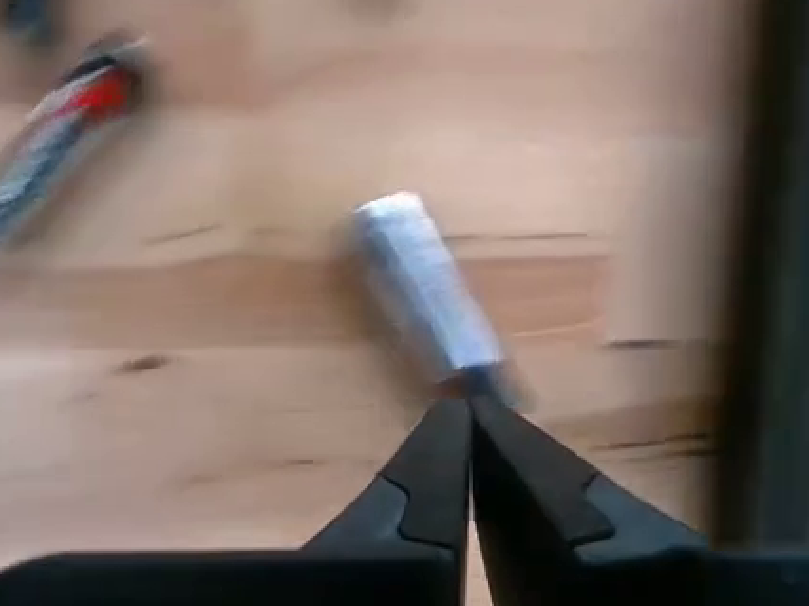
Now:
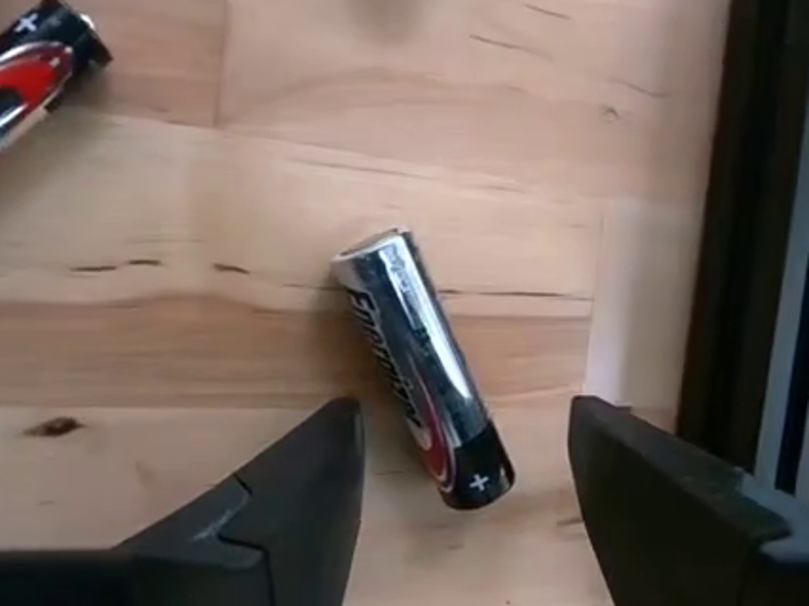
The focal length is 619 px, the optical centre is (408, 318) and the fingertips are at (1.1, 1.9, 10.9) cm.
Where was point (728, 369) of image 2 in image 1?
[757, 298]
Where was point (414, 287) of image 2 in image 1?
[416, 239]
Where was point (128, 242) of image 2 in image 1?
[188, 215]
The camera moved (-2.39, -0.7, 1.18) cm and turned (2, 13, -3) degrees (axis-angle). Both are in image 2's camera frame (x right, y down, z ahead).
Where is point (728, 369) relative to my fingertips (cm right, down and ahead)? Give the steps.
Match in image 1: (757, 298)
Lens distortion: small
With the camera's turn undone = (757, 298) rotated by (-2, -13, 3) degrees = (590, 334)
Parallax in x = 590 - 728 = -138 px
Pixels from centre = 590 - 408 = 182 px
Depth = (focal length × move right - pixels from centre × move ahead) / parallax = (619 × (-2.39) - 182 × 1.18) / (-138) = (-1479.41 - 214.76) / (-138) = -1694.17 / (-138) = 12.3 cm
Right of the camera = (x - centre x) × depth / focal length = (728 - 408) × 12.3 / 619 = 6.4 cm
Down from the camera = (y - centre y) × depth / focal length = (369 - 318) × 12.3 / 619 = 1.0 cm
From the fingertips = (right, down, depth) - fingertips = (6.4, 1.0, 12.3) - (1.1, 1.9, 10.9) = (5.3, -0.9, 1.4) cm
If I closed now, would that point be between the fingertips? no
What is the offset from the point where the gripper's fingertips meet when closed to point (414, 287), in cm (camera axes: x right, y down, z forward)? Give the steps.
Match in image 1: (416, 239)
Lens distortion: small
With the camera's turn undone = (416, 239) rotated by (-2, -13, 3) degrees = (277, 256)
Parallax in x = 277 - 414 = -137 px
Pixels from centre = 277 - 408 = -131 px
Depth = (focal length × move right - pixels from centre × move ahead) / parallax = (619 × (-2.39) - (-131) × 1.18) / (-137) = (-1479.41 - (-154.58)) / (-137) = -1324.83 / (-137) = 9.7 cm
Right of the camera = (x - centre x) × depth / focal length = (414 - 408) × 9.7 / 619 = 0.1 cm
Down from the camera = (y - centre y) × depth / focal length = (287 - 318) × 9.7 / 619 = -0.5 cm
From the fingertips = (right, down, depth) - fingertips = (0.1, -0.5, 9.7) - (1.1, 1.9, 10.9) = (-1.0, -2.4, -1.2) cm
If I closed now, would that point be between the fingertips? no
